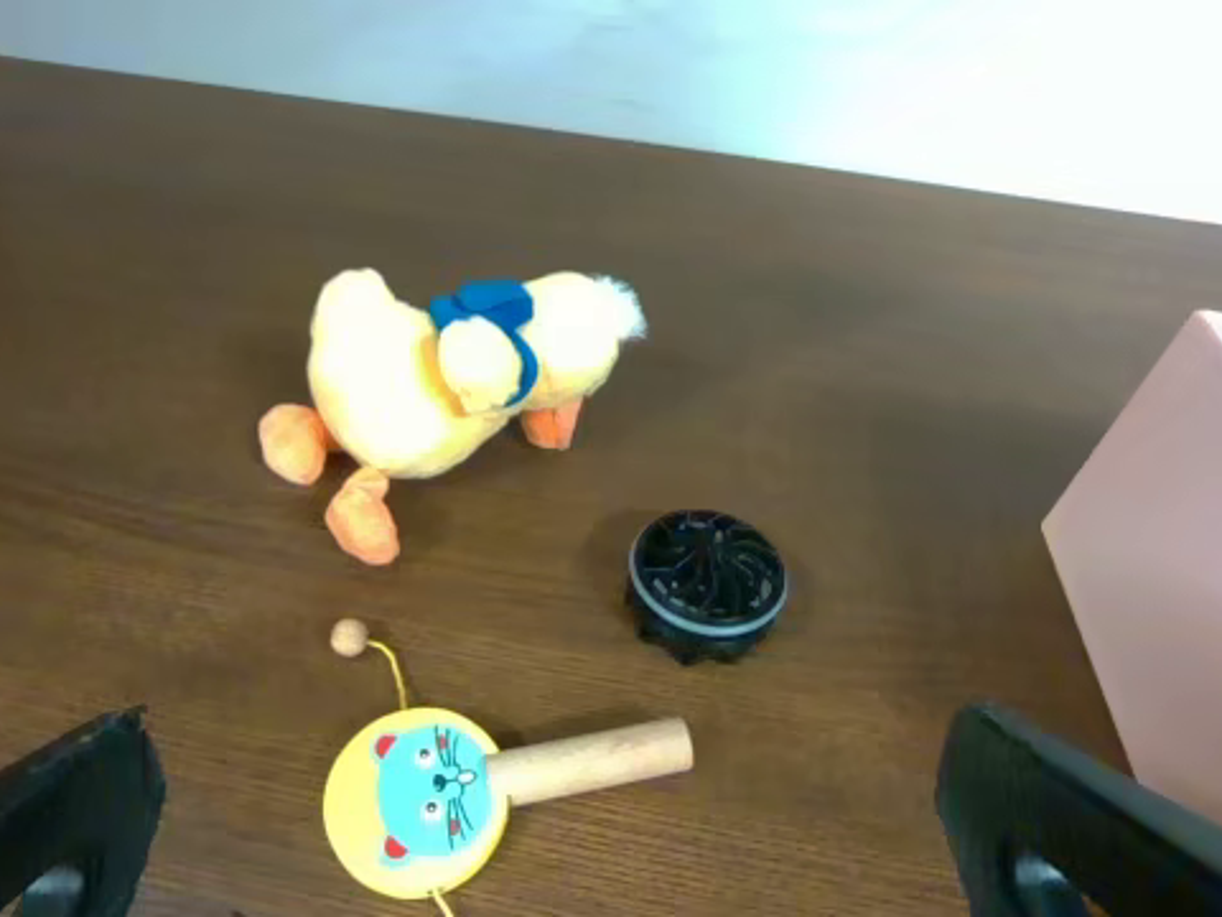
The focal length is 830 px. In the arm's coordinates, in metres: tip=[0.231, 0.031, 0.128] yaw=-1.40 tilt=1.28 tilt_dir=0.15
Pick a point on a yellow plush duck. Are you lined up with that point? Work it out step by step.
Yellow plush duck: pixel (426, 378)
Spot straight below the gripper: below the image
Error right in the image ≈ -0.037 m
Error up in the image ≈ 0.177 m
Image right, in the arm's axes = (cos(yaw), sin(yaw)) = (cos(-1.40), sin(-1.40)) = (0.170, -0.985)
Image up, in the arm's axes = (-sin(yaw), cos(yaw)) = (0.985, 0.170)
Move = error right · image right + error up · image up = -0.037 · (0.170, -0.985) + 0.177 · (0.985, 0.170) = (0.168, 0.067) m
Goal = tip + move = (0.231, 0.031) + (0.168, 0.067) = (0.399, 0.098) m
Length of the move = √(0.168² + 0.067²) = 0.181 m
Lined up (within 0.02 m)? 0.181 ≥ 0.02, so no
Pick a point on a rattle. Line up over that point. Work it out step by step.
Rattle: pixel (426, 785)
Spot straight below the gripper: below the image
Error right in the image ≈ -0.024 m
Error up in the image ≈ 0.056 m
Image right, in the arm's axes = (cos(yaw), sin(yaw)) = (cos(-1.40), sin(-1.40)) = (0.170, -0.985)
Image up, in the arm's axes = (-sin(yaw), cos(yaw)) = (0.985, 0.170)
Move = error right · image right + error up · image up = -0.024 · (0.170, -0.985) + 0.056 · (0.985, 0.170) = (0.051, 0.033) m
Goal = tip + move = (0.231, 0.031) + (0.051, 0.033) = (0.282, 0.064) m
Length of the move = √(0.051² + 0.033²) = 0.061 m
Lined up before the move (within 0.02 m)? 0.061 ≥ 0.02, so no
